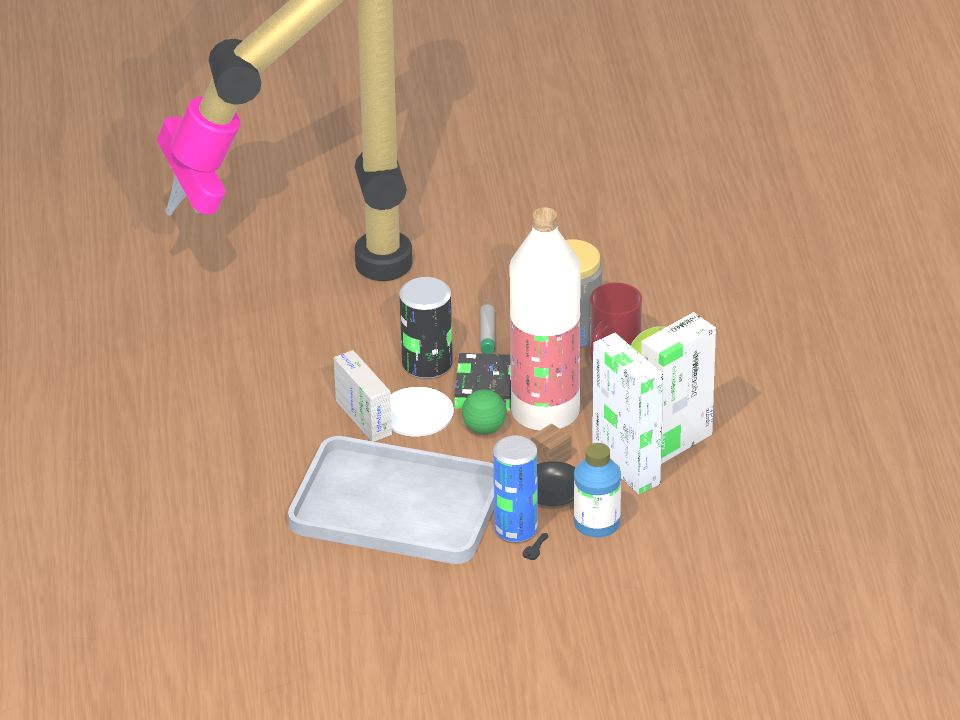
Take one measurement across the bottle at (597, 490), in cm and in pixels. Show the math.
Actual size ≈ 5.6 cm
Edges: (574, 490), (620, 490)
Size in the image = 620 − 574 = 46 px
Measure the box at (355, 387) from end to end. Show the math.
Actual size ≈ 11.3 cm
Edges: (334, 363), (391, 428)
Size in the image = √((391 − 334)² + (428 − 363)²) = 86 px
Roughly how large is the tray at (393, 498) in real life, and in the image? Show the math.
Actual size ≈ 24.4 cm
Edges: (302, 482), (490, 516)
Size in the image = √((490 − 302)² + (516 − 482)²) = 191 px
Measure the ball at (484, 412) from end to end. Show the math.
Actual size ≈ 5.4 cm
Edges: (484, 390), (484, 433)
Size in the image = 433 − 390 = 43 px
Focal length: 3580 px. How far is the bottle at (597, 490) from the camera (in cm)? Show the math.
Distance from the camera = focal length × actual size / size in the image = 3580 × 5.6 / 46 = 435.8 cm
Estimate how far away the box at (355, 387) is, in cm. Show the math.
Distance from the camera = focal length × actual size / size in the image = 3580 × 11.3 / 86 = 470.4 cm
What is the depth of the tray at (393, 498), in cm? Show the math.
Distance from the camera = focal length × actual size / size in the image = 3580 × 24.4 / 191 = 457.3 cm
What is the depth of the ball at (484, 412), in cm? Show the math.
Distance from the camera = focal length × actual size / size in the image = 3580 × 5.4 / 43 = 449.6 cm
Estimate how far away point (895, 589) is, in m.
4.320
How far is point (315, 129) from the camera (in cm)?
507.2
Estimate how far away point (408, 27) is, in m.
5.268
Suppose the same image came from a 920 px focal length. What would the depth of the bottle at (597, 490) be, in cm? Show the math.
Distance from the camera = focal length × actual size / size in the image = 920 × 5.6 / 46 = 112.0 cm
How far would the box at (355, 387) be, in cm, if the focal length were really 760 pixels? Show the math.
Distance from the camera = focal length × actual size / size in the image = 760 × 11.3 / 86 = 99.9 cm
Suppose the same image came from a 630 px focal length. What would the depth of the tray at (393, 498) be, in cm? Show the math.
Distance from the camera = focal length × actual size / size in the image = 630 × 24.4 / 191 = 80.5 cm
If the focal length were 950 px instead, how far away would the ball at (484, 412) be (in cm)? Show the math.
Distance from the camera = focal length × actual size / size in the image = 950 × 5.4 / 43 = 119.3 cm
